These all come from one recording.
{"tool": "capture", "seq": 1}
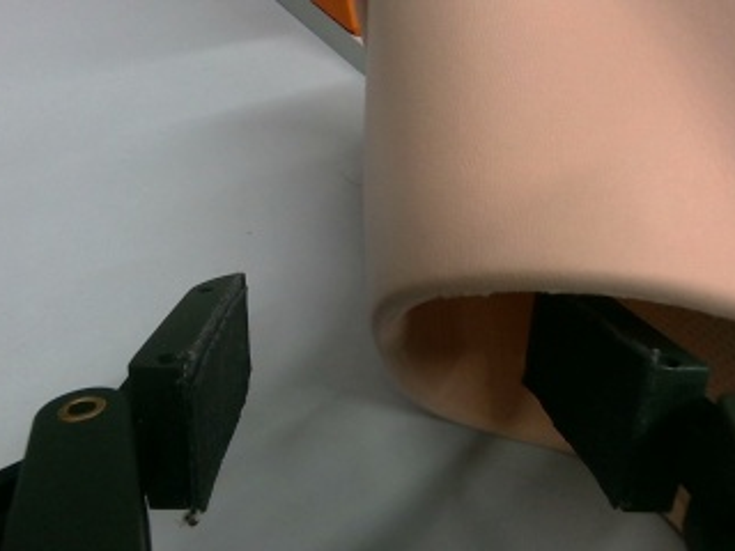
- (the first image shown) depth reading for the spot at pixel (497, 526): 116 mm
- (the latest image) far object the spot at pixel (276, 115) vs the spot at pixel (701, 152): the spot at pixel (276, 115)
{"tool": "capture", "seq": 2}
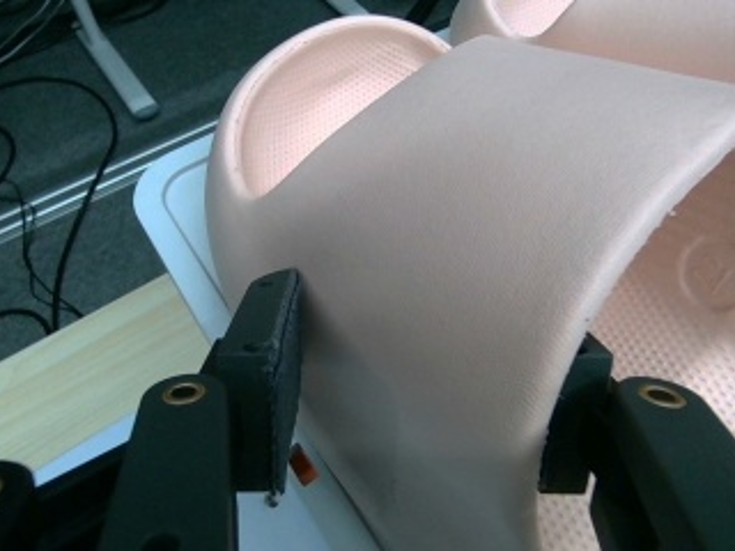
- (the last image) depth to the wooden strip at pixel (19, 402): 315 mm
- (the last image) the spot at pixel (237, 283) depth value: 114 mm
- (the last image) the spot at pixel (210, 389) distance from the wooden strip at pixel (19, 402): 330 mm
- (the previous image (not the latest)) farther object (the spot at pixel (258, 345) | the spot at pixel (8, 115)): the spot at pixel (8, 115)
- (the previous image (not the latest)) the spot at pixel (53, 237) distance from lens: 144 mm
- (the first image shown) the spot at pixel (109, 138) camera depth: 175 mm
